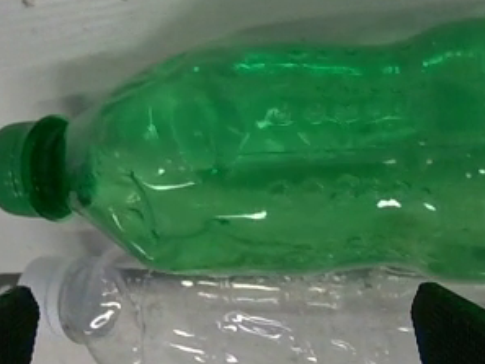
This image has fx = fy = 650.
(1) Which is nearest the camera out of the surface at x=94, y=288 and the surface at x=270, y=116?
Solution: the surface at x=270, y=116
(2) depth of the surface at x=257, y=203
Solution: 15.1cm
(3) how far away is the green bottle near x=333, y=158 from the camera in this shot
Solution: 14.3cm
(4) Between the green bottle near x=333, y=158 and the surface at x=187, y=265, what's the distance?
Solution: 5.3cm
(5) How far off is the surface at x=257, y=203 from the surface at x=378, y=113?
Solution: 3.4cm
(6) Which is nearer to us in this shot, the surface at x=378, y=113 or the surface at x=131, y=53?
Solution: the surface at x=378, y=113
